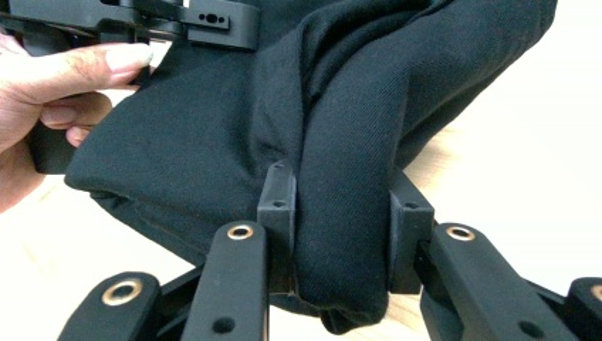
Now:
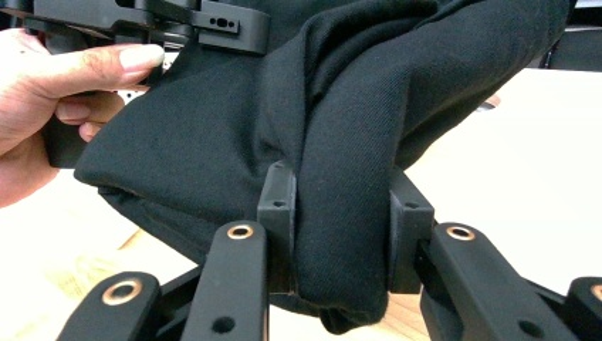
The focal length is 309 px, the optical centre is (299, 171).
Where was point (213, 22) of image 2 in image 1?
moved
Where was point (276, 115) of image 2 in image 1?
moved
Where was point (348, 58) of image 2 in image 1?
moved
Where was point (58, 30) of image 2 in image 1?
moved
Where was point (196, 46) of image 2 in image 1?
moved
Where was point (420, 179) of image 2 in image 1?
hidden
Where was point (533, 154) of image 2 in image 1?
hidden
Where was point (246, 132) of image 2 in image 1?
moved
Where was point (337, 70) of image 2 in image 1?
moved
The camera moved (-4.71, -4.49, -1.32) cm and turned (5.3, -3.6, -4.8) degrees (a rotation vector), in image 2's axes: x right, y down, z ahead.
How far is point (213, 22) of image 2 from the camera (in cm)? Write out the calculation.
In image 1: it moved, so can't triangulate
Estimated depth: about 16.5 cm
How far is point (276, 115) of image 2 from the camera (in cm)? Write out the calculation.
In image 1: it moved, so can't triangulate
Estimated depth: about 9.9 cm
